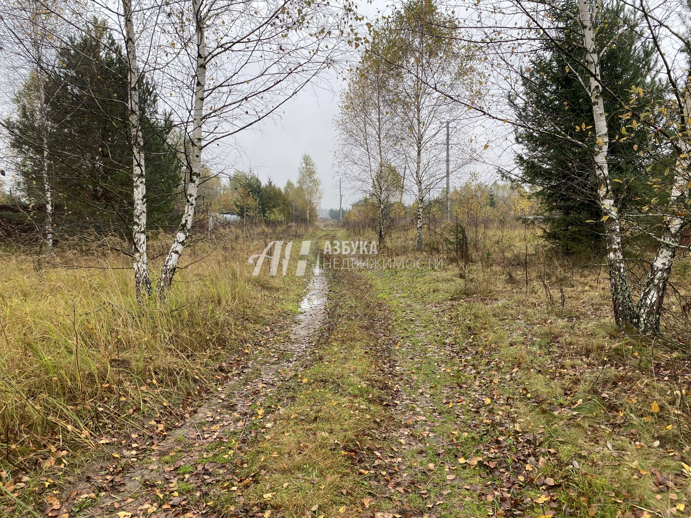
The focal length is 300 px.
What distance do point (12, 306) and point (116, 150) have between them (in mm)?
4977

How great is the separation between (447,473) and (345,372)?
1.96 m

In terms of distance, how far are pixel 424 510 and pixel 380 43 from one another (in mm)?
10819

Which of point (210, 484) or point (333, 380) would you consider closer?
point (210, 484)

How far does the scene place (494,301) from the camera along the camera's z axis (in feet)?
22.6

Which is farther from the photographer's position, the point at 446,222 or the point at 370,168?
the point at 446,222

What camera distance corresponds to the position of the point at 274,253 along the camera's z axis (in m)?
12.7

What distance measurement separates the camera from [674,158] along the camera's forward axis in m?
3.26

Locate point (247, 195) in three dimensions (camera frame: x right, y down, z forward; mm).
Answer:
(-7864, -5083, 23984)

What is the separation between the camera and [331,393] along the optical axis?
13.4 feet

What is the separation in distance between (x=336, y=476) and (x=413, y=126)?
13482 mm

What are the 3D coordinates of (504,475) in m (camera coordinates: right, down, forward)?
(1.46, 1.99, 2.74)

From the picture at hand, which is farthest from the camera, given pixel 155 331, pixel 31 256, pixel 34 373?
pixel 31 256

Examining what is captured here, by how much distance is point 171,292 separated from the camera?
5.44 meters

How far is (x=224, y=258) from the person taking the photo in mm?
9375

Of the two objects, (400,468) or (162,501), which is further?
(400,468)

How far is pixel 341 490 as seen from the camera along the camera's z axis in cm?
263

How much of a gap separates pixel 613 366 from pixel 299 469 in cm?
401

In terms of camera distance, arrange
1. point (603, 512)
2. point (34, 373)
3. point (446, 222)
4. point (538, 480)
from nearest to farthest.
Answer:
point (603, 512) < point (538, 480) < point (34, 373) < point (446, 222)

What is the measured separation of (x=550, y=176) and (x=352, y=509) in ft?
21.5

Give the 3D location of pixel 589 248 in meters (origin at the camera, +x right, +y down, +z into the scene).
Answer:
(6.33, -0.27, 7.73)

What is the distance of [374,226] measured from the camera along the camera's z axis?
22156 millimetres

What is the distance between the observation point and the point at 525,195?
22.0ft
